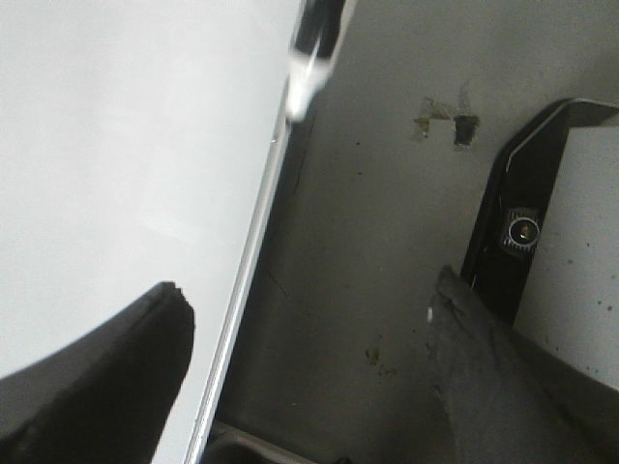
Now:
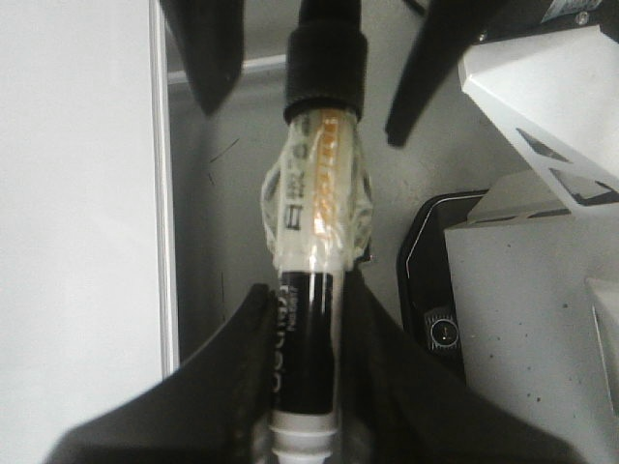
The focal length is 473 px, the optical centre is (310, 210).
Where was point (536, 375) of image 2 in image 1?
out of view
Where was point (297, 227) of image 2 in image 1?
moved
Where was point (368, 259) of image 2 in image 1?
[467, 143]
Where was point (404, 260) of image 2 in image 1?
[508, 153]
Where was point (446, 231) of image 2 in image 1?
[572, 130]
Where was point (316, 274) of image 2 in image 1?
moved
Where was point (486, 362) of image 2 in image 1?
[561, 267]
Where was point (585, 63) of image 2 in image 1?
out of view
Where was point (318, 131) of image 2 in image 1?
out of view
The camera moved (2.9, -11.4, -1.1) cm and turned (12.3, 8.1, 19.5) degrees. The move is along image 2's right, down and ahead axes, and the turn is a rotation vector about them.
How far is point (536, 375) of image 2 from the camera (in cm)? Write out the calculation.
Match in image 1: out of view, so can't triangulate
Estimated depth ~ 61.5 cm
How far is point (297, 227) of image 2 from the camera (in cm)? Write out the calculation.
Match in image 1: it moved, so can't triangulate
Estimated depth ~ 10.9 cm
